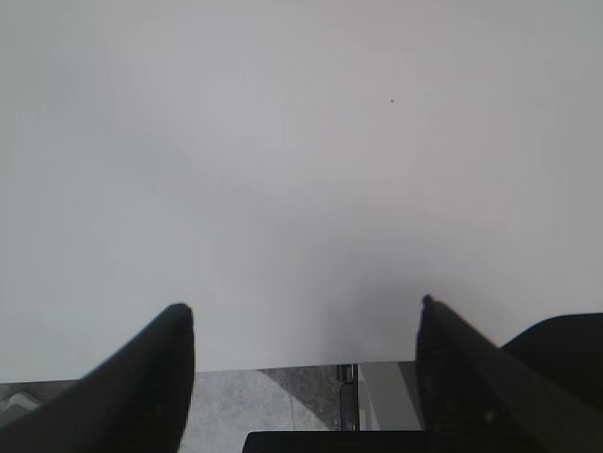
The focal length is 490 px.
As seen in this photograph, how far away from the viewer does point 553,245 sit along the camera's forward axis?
12.19 inches

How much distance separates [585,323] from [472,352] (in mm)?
268

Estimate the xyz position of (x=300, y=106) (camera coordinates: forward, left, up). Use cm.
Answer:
(30.8, 0.1, 7.6)

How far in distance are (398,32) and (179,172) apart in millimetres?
164

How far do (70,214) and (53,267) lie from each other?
38mm

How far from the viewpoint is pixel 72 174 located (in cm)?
32.1

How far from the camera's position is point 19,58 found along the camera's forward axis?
0.316 meters

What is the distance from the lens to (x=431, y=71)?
0.990ft

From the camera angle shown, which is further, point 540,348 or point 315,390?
point 315,390

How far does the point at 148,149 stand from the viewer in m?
0.317

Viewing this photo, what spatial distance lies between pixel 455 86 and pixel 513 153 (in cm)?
5.5

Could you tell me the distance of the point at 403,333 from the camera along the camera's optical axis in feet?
1.049

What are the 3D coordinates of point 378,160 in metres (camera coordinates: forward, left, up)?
(0.309, -0.049, 0.042)

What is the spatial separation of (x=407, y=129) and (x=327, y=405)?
952 millimetres

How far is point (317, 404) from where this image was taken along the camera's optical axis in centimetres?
113.7

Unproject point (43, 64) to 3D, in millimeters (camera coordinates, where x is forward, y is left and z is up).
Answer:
(315, 167, 105)

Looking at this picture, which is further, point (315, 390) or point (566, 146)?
point (315, 390)

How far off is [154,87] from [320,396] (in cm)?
96.0

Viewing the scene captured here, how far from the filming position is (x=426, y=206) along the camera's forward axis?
1.020 ft

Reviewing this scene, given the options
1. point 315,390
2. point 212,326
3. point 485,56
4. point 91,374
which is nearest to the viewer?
point 91,374

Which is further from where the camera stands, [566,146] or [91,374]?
[566,146]

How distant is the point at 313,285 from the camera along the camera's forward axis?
0.320 metres

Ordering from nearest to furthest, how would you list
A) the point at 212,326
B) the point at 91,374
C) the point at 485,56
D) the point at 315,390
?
the point at 91,374 < the point at 485,56 < the point at 212,326 < the point at 315,390
